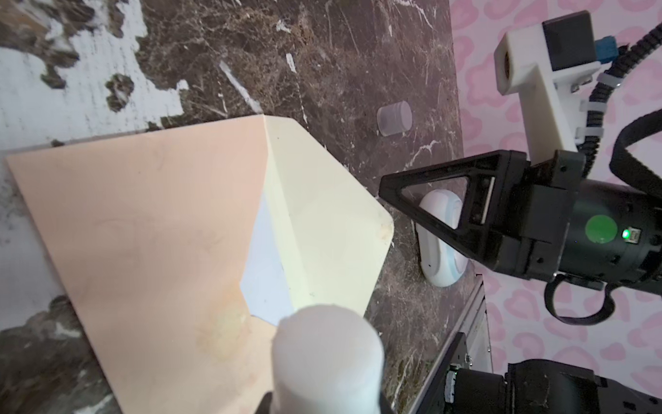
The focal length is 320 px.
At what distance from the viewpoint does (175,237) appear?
0.132 metres

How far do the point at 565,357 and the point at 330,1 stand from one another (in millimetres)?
703

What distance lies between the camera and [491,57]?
2.027 ft

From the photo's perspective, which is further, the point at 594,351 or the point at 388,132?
the point at 594,351

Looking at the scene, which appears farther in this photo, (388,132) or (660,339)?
(660,339)

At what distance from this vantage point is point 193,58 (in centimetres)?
15.1

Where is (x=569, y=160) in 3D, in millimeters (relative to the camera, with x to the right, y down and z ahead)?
(120, -21, 168)

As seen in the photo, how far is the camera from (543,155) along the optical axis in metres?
0.209

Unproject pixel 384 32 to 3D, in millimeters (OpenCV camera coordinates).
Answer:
(54, -165, 340)

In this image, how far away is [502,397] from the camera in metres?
0.353

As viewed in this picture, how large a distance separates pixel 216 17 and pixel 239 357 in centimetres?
15.7

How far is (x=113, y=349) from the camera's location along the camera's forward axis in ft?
0.361

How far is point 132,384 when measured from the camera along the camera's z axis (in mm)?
114

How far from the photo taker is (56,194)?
10.1 cm

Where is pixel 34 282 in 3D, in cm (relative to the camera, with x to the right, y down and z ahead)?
(-9.2, 2.2, 9.6)

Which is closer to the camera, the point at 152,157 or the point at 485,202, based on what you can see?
the point at 152,157

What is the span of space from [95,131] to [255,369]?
121 millimetres

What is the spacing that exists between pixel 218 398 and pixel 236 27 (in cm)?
17.3

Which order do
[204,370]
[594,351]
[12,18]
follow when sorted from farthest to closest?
1. [594,351]
2. [204,370]
3. [12,18]

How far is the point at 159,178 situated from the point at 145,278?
0.037 meters

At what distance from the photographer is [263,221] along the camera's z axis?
6.88 inches

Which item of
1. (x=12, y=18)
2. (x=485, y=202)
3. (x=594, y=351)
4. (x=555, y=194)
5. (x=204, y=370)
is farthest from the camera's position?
(x=594, y=351)

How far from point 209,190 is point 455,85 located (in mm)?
547
